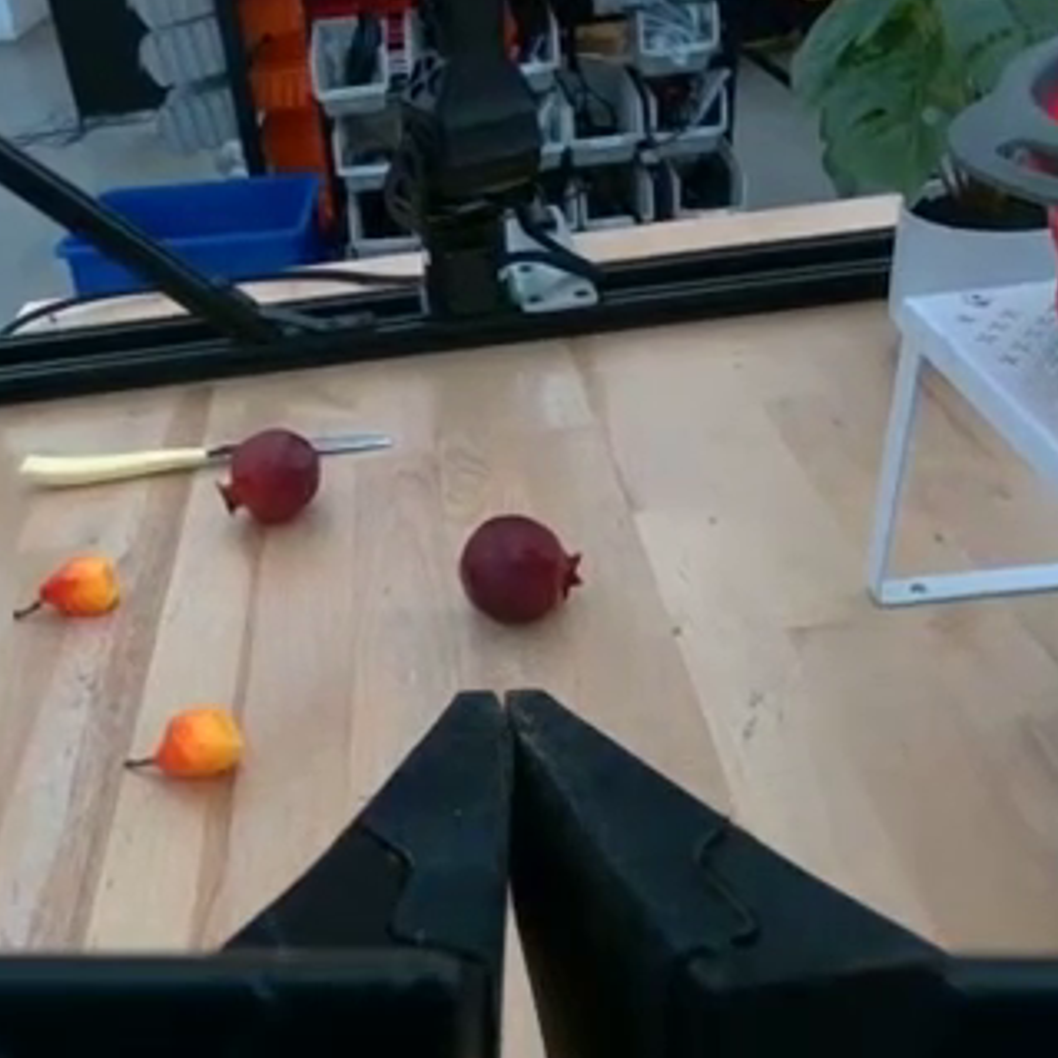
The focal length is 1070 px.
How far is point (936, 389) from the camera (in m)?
0.60
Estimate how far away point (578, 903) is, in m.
0.07
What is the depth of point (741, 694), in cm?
43.0
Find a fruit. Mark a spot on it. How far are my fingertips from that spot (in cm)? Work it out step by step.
Where the fingertips would meet: pixel (491, 731), depth ~ 10.9 cm
Fruit: pixel (522, 578), depth ~ 46.3 cm
Ahead = object depth - fingertip depth = 46.3 - 10.9 = 35.4 cm
Right of the fingertips ~ 4.8 cm
Down from the fingertips ~ -0.6 cm
Total distance = sqrt(ahead**2 + right**2 + down**2) = sqrt(35.4**2 + 4.8**2 + (-0.6)**2) = 35.7 cm
